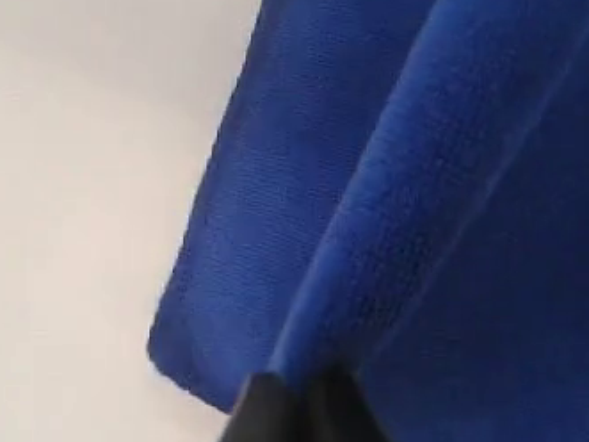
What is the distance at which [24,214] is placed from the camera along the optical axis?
0.28 metres

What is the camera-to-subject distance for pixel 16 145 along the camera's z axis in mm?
283

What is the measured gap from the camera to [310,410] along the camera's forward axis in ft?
0.34

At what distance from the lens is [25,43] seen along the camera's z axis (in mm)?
285

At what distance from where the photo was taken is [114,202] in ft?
0.88

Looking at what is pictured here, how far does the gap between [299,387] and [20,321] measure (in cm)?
18.8

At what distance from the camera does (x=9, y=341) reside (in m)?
0.28

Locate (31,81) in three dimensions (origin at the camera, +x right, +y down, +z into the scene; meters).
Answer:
(-0.085, -0.045, 0.284)

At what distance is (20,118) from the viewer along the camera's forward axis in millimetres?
284

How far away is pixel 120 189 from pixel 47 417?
7.3 centimetres

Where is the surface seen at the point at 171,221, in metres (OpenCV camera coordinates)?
(-0.037, 0.000, 0.260)

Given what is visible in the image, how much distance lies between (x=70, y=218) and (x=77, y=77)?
4.5 centimetres

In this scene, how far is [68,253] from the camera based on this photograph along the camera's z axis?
272 millimetres

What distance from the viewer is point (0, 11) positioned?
29.0cm

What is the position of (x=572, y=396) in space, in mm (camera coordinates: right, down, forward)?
(62, 39, 198)
